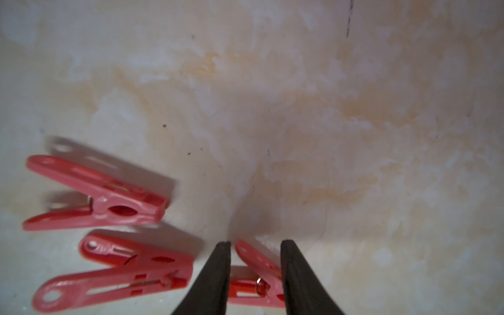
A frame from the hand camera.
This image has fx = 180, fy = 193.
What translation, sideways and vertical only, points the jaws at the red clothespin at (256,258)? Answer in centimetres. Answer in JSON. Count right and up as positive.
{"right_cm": -0.3, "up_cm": -0.8}

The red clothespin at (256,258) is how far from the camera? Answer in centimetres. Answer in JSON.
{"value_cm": 10.2}

